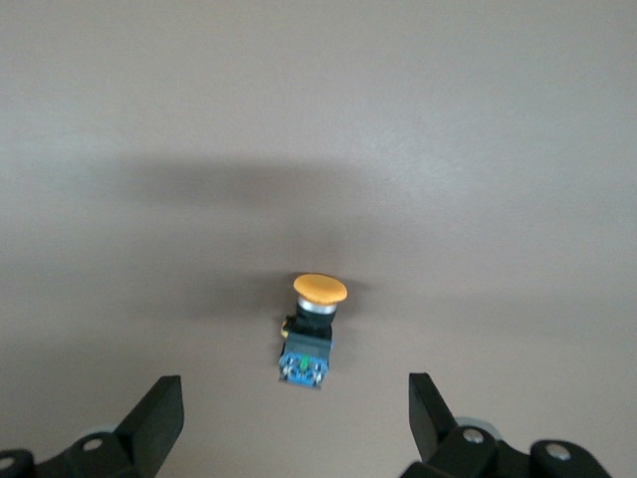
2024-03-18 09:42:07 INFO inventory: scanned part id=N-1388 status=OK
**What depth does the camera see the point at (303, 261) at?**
28.9 cm

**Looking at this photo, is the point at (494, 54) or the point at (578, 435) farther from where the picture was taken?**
the point at (578, 435)

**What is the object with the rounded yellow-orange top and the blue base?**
A push button switch

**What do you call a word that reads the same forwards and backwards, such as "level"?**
A word that reads the same in both directions is called a palindrome.

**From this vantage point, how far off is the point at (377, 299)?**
29.3 cm

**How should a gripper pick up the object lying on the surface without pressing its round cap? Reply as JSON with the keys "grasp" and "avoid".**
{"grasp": "close gently on the sides of the body below the cap", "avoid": "pushing down on the cap"}

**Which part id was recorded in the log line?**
The recorded part id is N-1388.

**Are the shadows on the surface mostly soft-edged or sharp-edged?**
The shadows are mostly soft-edged and blurry.

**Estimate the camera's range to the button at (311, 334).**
27.5 cm

